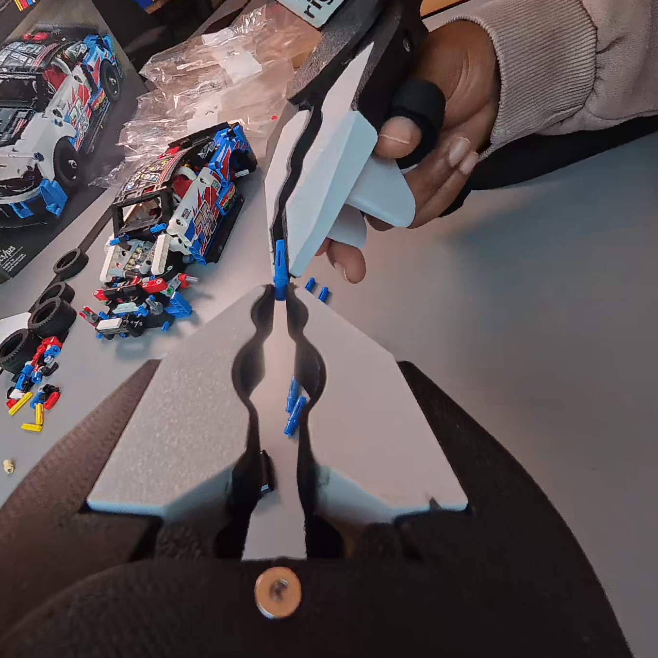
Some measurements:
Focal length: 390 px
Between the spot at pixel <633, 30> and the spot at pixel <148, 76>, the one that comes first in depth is the spot at pixel <633, 30>.
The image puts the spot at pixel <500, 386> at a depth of 20.4cm.
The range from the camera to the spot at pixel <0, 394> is 34.6cm.
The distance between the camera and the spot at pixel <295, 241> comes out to 14.6cm.
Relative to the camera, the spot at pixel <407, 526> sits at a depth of 6.4cm.
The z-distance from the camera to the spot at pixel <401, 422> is 8.2cm.
